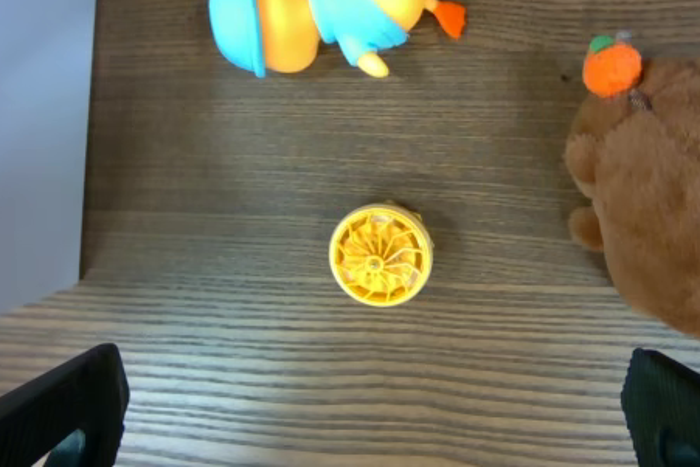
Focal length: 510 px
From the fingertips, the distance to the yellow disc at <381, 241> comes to 153 mm.
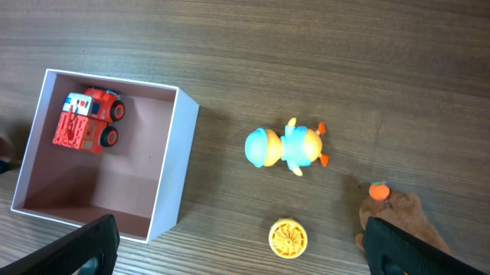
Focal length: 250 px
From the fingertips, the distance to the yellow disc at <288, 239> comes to 267 mm.
